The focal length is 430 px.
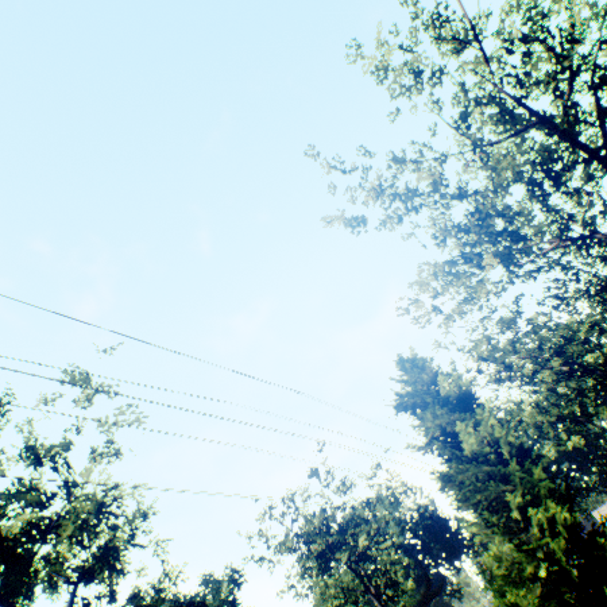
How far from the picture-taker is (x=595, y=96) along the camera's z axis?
1762 centimetres

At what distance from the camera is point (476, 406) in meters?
23.3

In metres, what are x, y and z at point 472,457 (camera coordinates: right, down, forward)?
(8.25, 7.57, 20.65)

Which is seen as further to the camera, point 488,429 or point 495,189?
point 488,429

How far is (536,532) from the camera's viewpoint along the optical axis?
18520 mm

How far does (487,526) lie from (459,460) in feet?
10.5

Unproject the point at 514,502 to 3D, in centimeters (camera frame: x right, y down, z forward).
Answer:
(936, 886, 1872)

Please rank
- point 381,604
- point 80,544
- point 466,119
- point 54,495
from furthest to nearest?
point 381,604, point 80,544, point 54,495, point 466,119

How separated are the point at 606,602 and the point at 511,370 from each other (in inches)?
1192

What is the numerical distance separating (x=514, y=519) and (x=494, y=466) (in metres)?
2.46

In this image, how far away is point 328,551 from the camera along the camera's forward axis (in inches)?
1673

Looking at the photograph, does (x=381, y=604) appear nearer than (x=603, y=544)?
No

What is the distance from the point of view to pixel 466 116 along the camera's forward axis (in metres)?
16.6

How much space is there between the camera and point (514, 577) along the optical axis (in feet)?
62.7

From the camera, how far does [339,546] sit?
143ft

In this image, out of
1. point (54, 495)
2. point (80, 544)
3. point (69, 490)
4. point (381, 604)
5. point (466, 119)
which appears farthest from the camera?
point (381, 604)

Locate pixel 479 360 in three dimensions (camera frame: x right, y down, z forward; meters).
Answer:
(18.59, 6.19, 45.27)

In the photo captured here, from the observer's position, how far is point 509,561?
17756 millimetres

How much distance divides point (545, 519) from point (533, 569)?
211 cm

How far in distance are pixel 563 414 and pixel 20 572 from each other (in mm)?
44531

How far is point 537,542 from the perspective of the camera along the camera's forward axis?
17613mm

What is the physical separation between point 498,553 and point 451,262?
12.9 metres
